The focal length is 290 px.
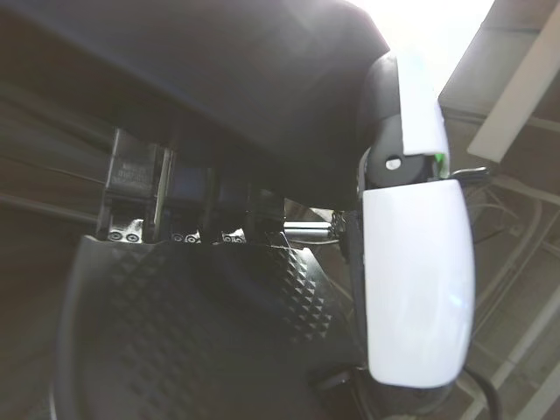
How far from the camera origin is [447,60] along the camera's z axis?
0.692m

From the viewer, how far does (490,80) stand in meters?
1.842

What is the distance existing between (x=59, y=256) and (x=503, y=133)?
2130 mm

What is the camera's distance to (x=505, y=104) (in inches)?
67.27

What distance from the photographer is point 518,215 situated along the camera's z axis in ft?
6.092

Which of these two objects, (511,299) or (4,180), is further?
(511,299)

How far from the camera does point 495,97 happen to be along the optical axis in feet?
5.976

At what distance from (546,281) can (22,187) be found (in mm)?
2522

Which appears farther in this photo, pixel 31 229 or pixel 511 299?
pixel 511 299

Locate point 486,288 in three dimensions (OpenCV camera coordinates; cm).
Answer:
(133.1, 38.7, 193.0)

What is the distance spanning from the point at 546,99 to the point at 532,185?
1.785 feet

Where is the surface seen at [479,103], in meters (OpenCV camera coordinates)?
(1.244, -0.829, 1.859)

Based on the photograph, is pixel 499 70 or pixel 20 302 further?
pixel 499 70

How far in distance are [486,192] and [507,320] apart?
852mm

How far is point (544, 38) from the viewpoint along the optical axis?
170.0cm

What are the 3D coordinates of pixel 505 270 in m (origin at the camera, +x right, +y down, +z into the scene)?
(1.425, 0.264, 1.884)

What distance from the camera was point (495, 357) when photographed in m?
1.828

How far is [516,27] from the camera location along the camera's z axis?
182.4cm

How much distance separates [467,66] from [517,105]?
1.498ft

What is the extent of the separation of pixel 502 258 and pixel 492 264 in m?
0.075

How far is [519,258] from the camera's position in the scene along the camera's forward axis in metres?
1.875
